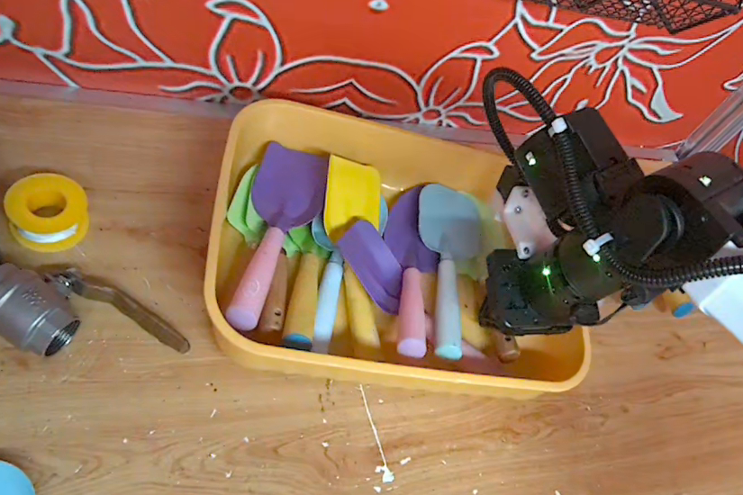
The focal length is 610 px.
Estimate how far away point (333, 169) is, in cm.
59.2
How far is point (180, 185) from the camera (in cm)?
57.5
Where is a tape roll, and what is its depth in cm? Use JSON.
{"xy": [46, 206], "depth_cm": 50.7}
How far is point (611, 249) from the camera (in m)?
0.419
